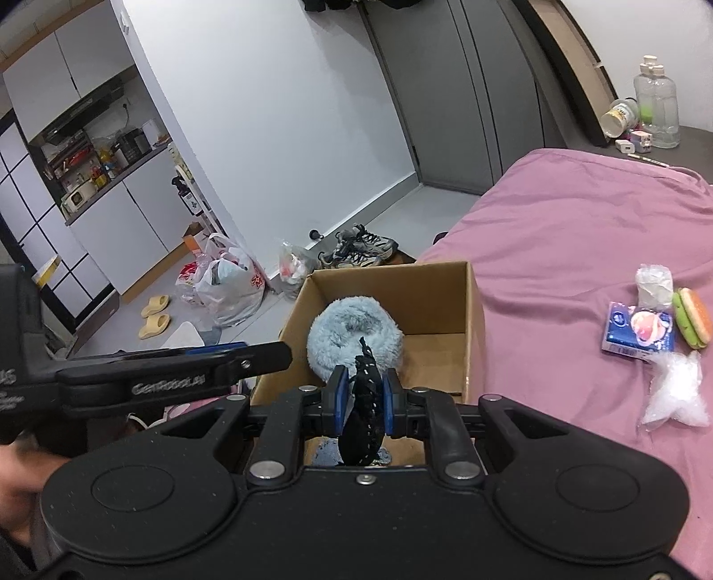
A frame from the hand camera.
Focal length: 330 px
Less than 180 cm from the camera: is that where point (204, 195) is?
yes
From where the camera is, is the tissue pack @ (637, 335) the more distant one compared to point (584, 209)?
no
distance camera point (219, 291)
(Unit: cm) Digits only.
117.9
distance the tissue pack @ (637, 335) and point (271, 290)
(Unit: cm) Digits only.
133.2
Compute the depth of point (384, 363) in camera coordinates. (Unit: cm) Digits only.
26.7
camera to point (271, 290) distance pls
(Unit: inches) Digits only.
54.6
